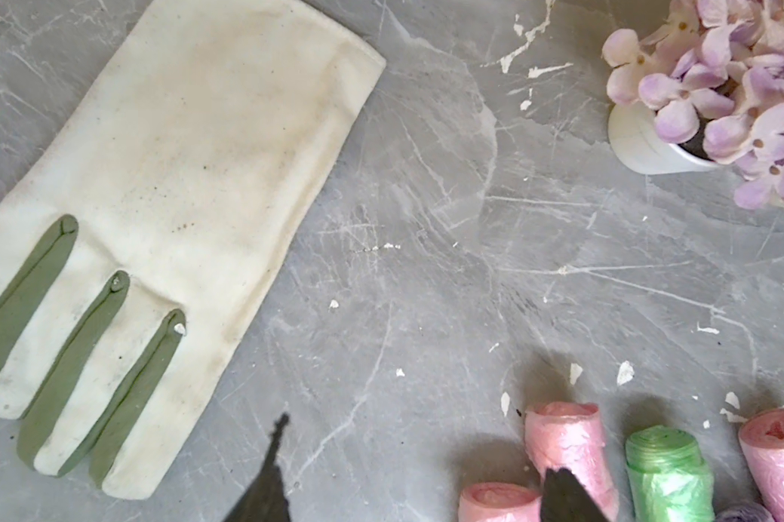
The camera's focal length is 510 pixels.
Operator: which direction does the glove need to go to line up with the gripper, right or left as seen in the picture?
A. left
B. right
Robot: B
Operator: Is 10 inches forward too far, in the sense that the gripper's fingertips would go past the glove?
A. No
B. Yes
Robot: B
